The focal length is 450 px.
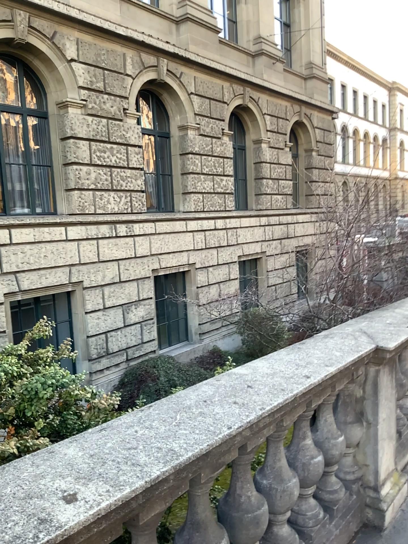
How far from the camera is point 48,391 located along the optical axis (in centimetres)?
194

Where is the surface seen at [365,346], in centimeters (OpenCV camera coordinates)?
(75, 37, 209)

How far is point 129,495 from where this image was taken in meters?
1.02

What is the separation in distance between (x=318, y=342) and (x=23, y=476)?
65.0 inches

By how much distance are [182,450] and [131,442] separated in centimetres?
14

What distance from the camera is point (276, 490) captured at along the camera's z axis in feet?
6.15

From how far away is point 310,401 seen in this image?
2.09 meters

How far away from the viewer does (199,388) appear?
63.5 inches

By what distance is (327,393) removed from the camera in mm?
2203

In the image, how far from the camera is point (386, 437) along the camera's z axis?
254 cm

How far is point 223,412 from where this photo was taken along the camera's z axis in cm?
142

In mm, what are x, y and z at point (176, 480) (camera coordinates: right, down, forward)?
(-78, 627, 1314)

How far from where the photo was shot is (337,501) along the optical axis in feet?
7.58

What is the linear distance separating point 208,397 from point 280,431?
52 centimetres

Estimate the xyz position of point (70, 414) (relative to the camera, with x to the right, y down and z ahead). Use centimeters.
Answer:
(-61, 68, 205)
